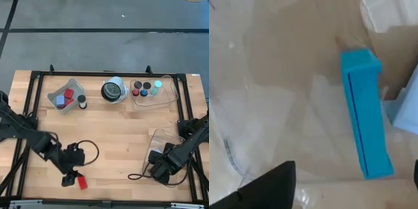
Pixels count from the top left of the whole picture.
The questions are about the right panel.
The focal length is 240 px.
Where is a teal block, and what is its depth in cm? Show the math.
Position in the image: (364, 117)
Opposite edges: (349, 115), (382, 112)
Size in pixels = sqrt((382 - 349)^2 + (115 - 112)^2) = 33 px
Actual size: about 1.5 cm
Distance = focal length * actual size / size in pixels = 240 * 1.5 / 33 = 10.9 cm
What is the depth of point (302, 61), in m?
0.135
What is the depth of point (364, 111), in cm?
10.9
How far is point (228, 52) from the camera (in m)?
0.131
